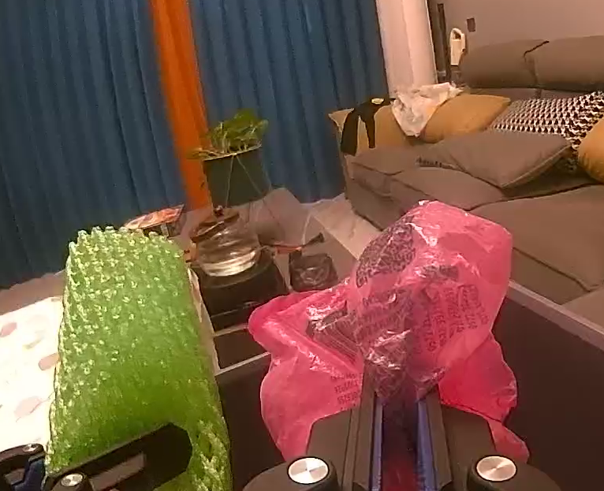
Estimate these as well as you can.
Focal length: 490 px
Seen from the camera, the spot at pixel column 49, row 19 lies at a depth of 270 cm.
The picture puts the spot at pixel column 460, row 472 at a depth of 8 cm.
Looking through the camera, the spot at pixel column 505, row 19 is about 235 cm away.
